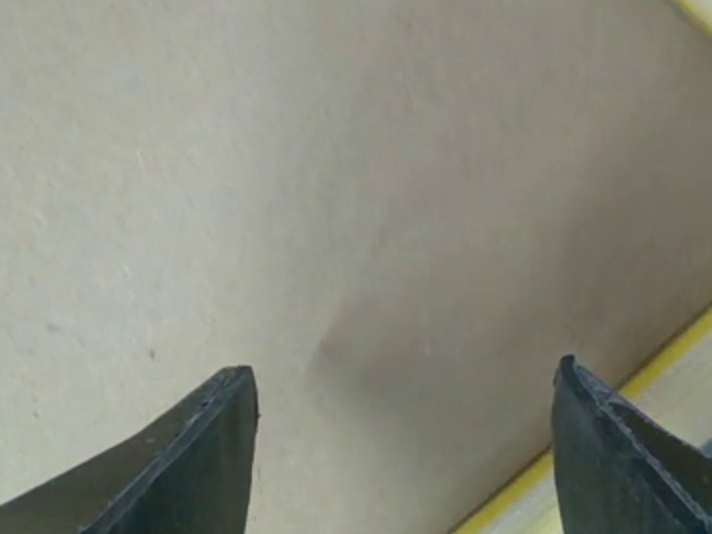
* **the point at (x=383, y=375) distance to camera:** 18 cm
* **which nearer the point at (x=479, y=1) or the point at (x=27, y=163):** the point at (x=479, y=1)
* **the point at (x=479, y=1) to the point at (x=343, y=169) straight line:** 4 cm
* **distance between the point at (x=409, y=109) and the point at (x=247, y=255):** 4 cm
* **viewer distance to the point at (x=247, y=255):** 18 cm
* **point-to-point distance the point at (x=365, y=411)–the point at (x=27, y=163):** 9 cm
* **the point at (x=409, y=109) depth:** 17 cm
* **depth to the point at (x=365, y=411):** 18 cm
